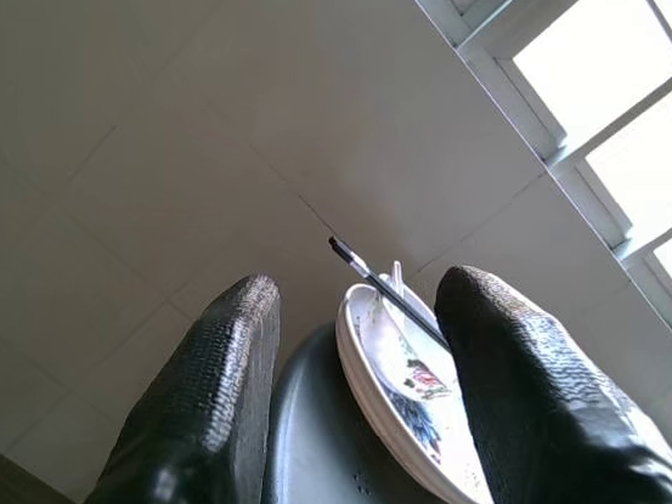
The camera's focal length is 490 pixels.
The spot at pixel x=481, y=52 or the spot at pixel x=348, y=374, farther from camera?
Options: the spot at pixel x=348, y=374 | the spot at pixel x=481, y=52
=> the spot at pixel x=481, y=52
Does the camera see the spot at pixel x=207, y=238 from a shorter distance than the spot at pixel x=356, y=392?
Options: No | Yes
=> No
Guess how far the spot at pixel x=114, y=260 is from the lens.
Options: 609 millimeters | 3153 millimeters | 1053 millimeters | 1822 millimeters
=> 609 millimeters
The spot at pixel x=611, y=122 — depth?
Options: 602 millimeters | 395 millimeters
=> 602 millimeters
